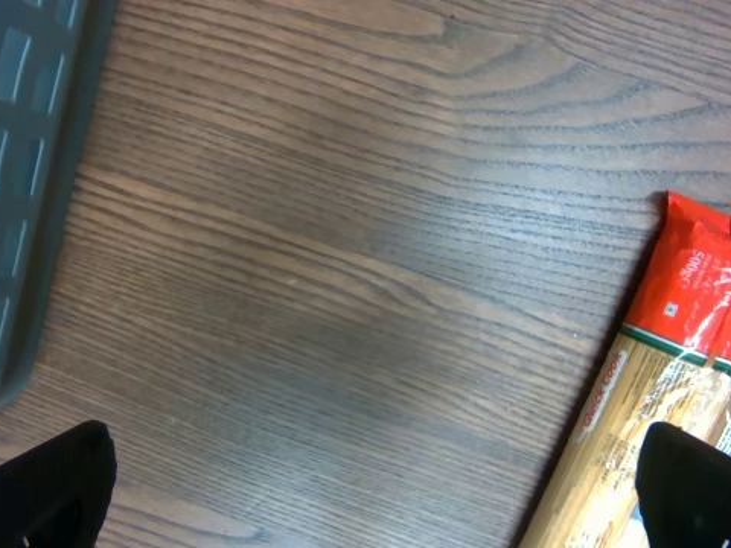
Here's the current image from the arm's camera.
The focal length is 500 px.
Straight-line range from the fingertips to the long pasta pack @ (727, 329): 20 centimetres.
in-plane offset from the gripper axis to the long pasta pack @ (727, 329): 16 centimetres to the right / 4 centimetres down.
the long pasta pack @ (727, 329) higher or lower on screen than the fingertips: Higher.
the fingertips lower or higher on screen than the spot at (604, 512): Higher.
